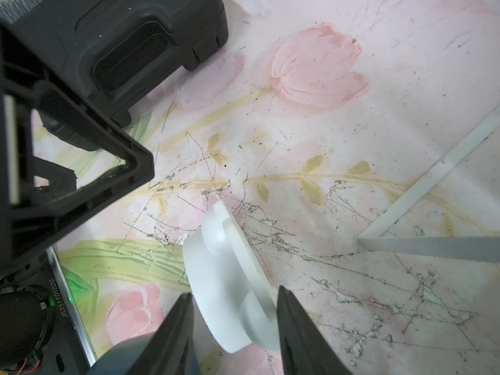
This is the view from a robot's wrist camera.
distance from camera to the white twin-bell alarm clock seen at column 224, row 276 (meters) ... 0.121
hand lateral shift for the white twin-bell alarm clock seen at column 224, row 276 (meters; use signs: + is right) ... -0.006
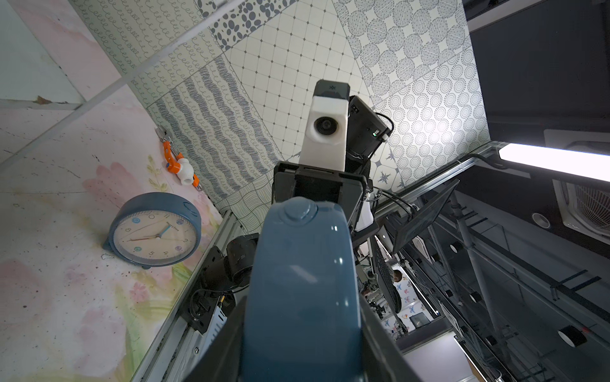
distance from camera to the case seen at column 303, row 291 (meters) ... 0.075
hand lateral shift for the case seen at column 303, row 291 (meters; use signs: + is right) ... 0.001
